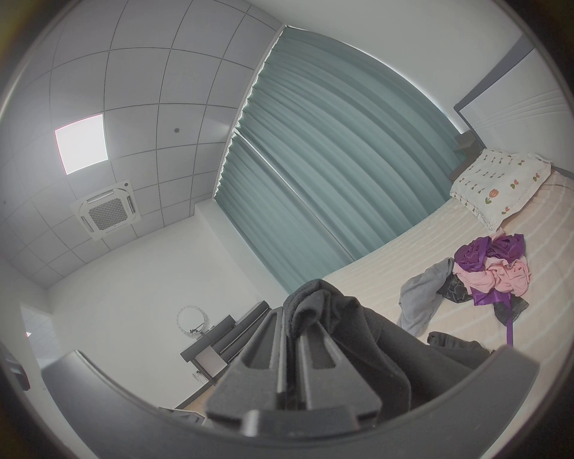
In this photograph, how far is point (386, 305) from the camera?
0.61 meters

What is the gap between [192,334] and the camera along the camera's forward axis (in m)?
2.05

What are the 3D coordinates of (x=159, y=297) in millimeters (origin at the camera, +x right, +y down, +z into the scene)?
(-2201, 1179, 2089)

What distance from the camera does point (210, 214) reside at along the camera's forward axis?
3002mm

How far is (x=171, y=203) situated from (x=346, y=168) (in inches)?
114.18

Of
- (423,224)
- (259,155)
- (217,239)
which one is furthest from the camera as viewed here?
(217,239)

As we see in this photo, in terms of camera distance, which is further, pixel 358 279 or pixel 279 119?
pixel 279 119

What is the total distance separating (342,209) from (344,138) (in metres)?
0.76

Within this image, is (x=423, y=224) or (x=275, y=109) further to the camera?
(x=275, y=109)

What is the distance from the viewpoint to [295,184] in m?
1.92

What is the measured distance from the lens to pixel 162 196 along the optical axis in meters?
2.15

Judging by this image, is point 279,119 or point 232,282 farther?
point 232,282

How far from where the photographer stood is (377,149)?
1.23 meters

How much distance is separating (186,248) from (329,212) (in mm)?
2767

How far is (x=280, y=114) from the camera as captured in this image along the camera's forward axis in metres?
1.62

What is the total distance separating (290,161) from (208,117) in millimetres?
1297

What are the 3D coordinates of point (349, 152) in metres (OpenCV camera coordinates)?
(0.636, -0.777, 1.390)

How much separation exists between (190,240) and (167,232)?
542 millimetres

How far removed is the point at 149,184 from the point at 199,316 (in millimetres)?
2273

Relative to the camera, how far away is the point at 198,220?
3138 mm

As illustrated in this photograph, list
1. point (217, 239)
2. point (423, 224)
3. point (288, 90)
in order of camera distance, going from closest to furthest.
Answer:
point (423, 224)
point (288, 90)
point (217, 239)

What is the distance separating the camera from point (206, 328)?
2.20 metres

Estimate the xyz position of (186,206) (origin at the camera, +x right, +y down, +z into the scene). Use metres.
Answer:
(-2.045, -0.483, 2.801)
